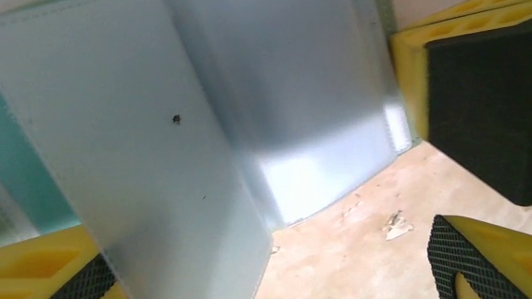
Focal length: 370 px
From fingertips to the card holder @ (281,56), what's the distance? Give it in centimeters. -> 5.6 cm
